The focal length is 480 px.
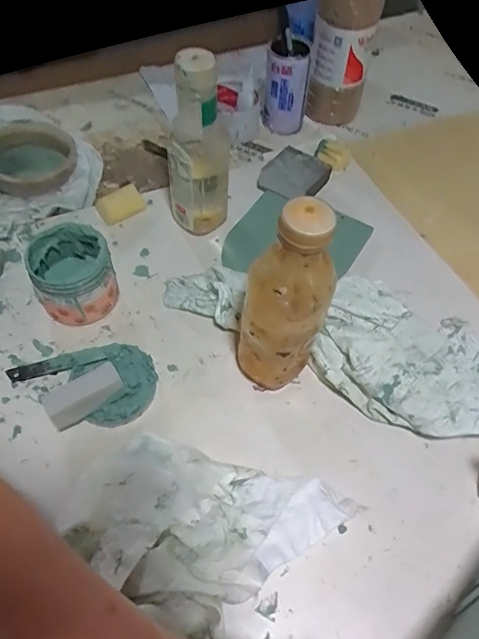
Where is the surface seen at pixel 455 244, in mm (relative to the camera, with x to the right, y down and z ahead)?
(277, -96, 617)

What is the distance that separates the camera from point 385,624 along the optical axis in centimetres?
37.8

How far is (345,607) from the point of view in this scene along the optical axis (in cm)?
38.5

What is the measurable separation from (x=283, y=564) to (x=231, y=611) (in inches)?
2.10

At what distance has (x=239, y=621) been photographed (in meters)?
0.371

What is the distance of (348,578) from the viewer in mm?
396

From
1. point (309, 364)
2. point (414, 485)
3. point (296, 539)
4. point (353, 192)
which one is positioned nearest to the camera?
point (296, 539)

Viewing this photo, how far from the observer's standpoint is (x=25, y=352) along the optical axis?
0.494 metres

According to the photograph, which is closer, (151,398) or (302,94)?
(151,398)

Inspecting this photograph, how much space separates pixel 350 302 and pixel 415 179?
307 mm

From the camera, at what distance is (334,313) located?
1.596 feet

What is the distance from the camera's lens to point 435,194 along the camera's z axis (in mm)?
671

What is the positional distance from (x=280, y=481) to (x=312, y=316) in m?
0.145

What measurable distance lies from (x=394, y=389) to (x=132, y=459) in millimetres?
242

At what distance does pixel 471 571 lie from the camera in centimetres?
39.8

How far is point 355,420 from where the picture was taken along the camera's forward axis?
0.465m

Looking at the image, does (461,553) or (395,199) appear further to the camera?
(395,199)

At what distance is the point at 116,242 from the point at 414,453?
0.400m

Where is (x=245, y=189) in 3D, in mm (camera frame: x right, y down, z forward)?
(9, -193, 716)

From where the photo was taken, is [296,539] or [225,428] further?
[225,428]

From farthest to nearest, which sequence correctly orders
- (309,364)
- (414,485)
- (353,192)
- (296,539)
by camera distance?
(353,192), (309,364), (414,485), (296,539)

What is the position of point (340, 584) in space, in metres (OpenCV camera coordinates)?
(0.082, 0.216, 0.393)

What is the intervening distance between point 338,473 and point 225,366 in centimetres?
15.2
